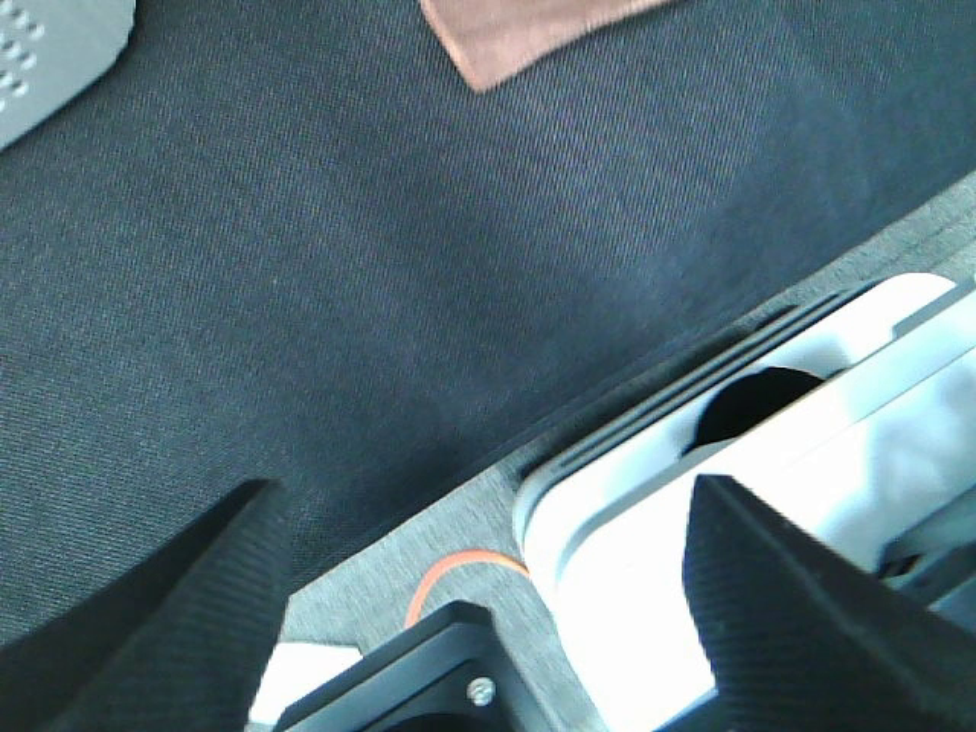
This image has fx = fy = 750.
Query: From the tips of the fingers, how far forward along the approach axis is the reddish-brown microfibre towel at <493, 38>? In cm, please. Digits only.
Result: 24.1
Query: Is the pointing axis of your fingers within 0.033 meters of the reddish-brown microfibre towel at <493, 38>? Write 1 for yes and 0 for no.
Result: 0
